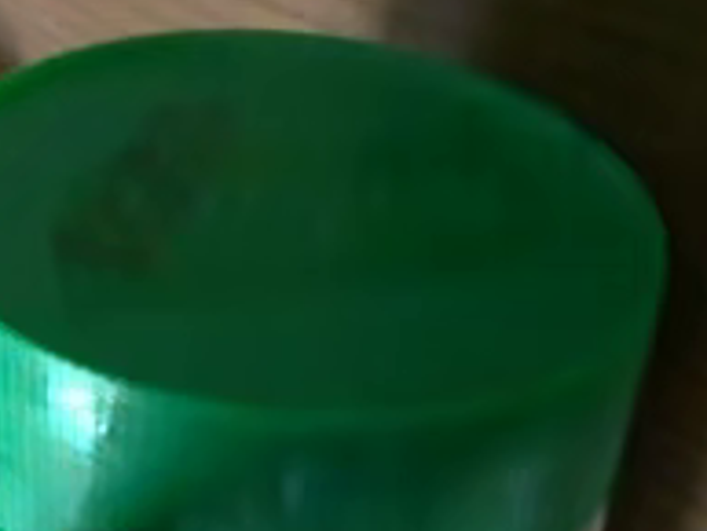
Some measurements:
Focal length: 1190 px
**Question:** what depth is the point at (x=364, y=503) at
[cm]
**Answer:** I'd say 8.6 centimetres.

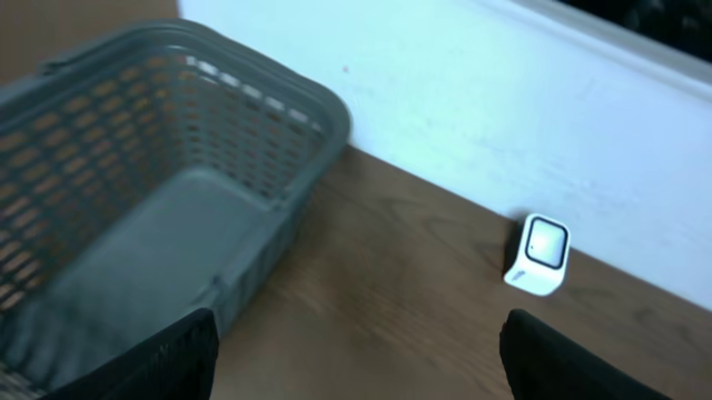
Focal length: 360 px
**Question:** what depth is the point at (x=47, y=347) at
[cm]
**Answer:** I'd say 45.3 centimetres.

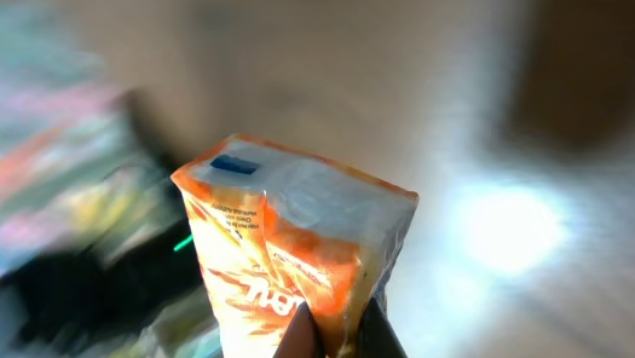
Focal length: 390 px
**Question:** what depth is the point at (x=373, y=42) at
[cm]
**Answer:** I'd say 17.9 centimetres.

